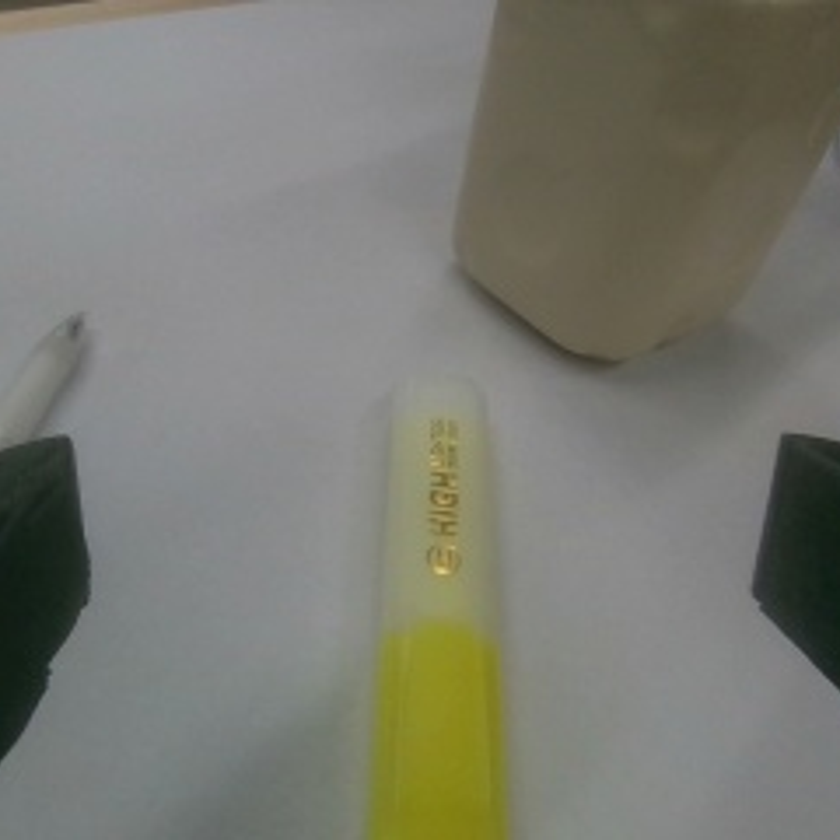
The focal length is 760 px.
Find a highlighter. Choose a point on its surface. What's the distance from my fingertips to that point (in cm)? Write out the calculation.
Where the fingertips would meet: pixel (411, 470), depth ≈ 11.4 cm
Highlighter: pixel (439, 596), depth ≈ 15.8 cm
Forward = object depth − fingertip depth = 15.8 − 11.4 = 4.4 cm
Right of the fingertips ≈ 0.9 cm
Down from the fingertips ≈ 2.9 cm
Distance = √(forward² + right² + down²) = √(4.4² + 0.9² + 2.9²) = 5.3 cm
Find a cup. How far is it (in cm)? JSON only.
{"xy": [659, 159], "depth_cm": 18.5}
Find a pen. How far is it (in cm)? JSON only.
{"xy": [26, 393], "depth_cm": 19.9}
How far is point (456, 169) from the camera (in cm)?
32.6
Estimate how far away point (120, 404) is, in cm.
20.8
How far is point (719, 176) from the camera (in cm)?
18.8
